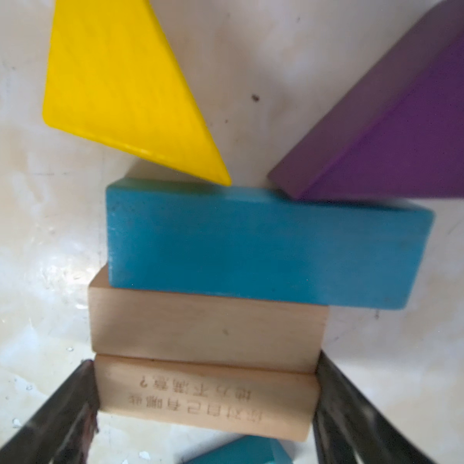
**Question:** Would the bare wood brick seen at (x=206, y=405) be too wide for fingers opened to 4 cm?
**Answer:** Nope.

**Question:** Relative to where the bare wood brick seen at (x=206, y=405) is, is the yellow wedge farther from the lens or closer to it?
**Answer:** closer

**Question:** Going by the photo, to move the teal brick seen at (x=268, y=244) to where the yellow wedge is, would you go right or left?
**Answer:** left

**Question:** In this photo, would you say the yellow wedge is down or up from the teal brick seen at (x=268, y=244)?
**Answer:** up

